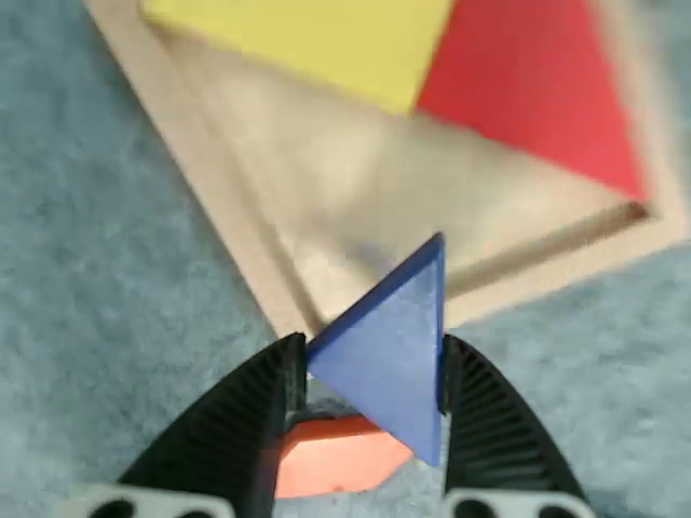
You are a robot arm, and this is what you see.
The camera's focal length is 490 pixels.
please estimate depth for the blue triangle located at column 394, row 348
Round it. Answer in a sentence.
The depth is 11 centimeters.
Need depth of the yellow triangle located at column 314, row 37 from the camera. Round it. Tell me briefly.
About 12 centimeters.
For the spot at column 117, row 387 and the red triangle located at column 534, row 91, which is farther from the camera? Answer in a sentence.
That would be the spot at column 117, row 387.
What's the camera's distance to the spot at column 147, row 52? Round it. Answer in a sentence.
It's 12 centimeters away.
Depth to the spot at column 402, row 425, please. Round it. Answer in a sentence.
That's 12 centimeters.
